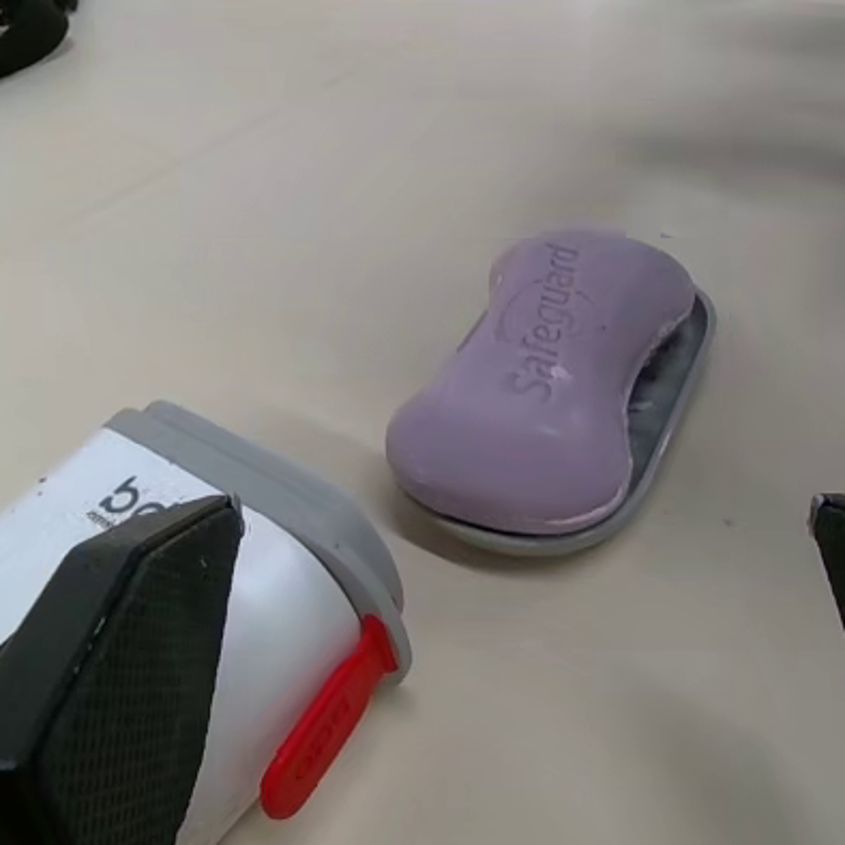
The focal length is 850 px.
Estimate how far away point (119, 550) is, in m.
0.077
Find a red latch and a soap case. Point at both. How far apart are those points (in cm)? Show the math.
Red latch: pixel (314, 717), depth ≈ 12.5 cm
Soap case: pixel (663, 397), depth ≈ 18.3 cm
Offset across the image ≈ 8.5 cm
Depth offset = 18.3 - 12.5 = 5.8 cm
Distance = √(offset across the image² + depth offset²) = √(8.5² + 5.8²) = 10.3 cm
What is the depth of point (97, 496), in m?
0.140
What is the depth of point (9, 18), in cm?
42.8
